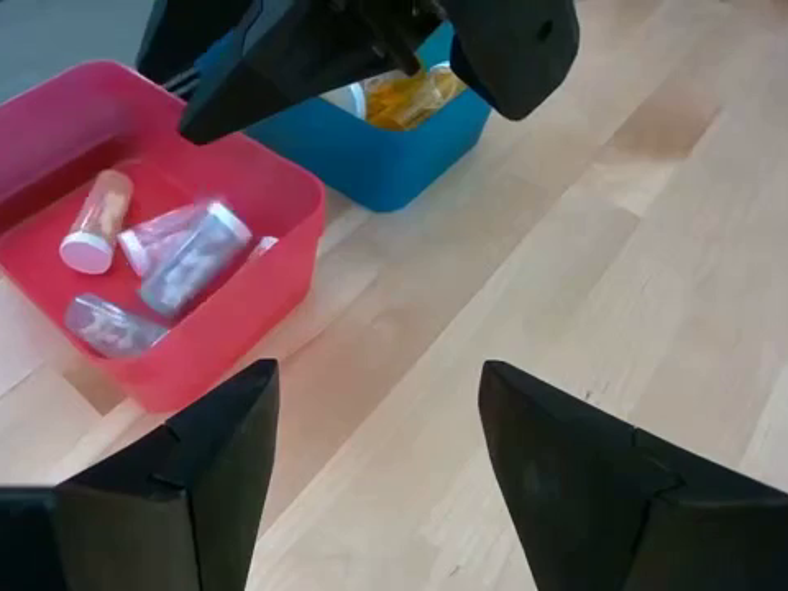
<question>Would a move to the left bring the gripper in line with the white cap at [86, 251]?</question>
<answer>yes</answer>
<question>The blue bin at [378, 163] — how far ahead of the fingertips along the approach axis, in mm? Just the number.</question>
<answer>211</answer>
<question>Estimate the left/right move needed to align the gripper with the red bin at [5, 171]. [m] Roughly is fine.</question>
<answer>left 0.19</answer>
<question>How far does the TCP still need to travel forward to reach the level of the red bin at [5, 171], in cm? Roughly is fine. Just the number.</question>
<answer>20</answer>
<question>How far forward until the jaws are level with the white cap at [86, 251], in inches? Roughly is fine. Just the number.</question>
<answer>7</answer>
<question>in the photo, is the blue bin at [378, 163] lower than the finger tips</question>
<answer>no</answer>
